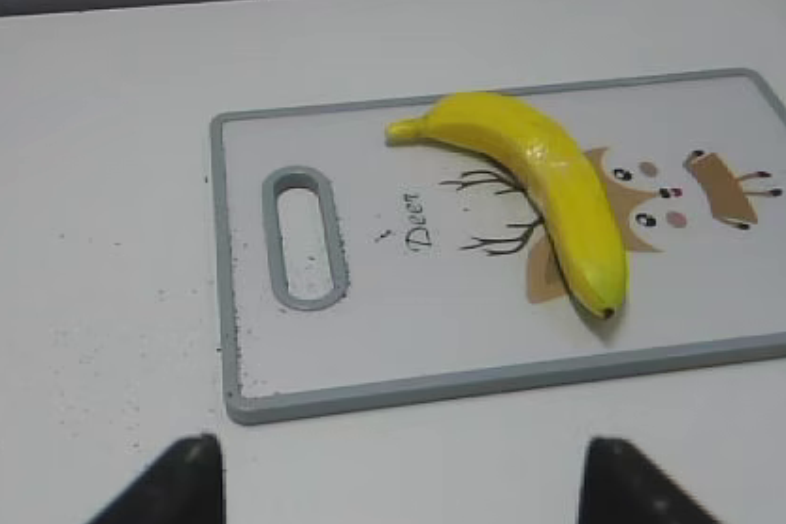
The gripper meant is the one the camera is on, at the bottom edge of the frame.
Input: Along the gripper's pointing direction, how far is the fingertip plane from the board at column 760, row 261 in inches? Number only.
Output: 14.5
Input: Which side would I find the board on relative to my fingers, left or right?
Output: right
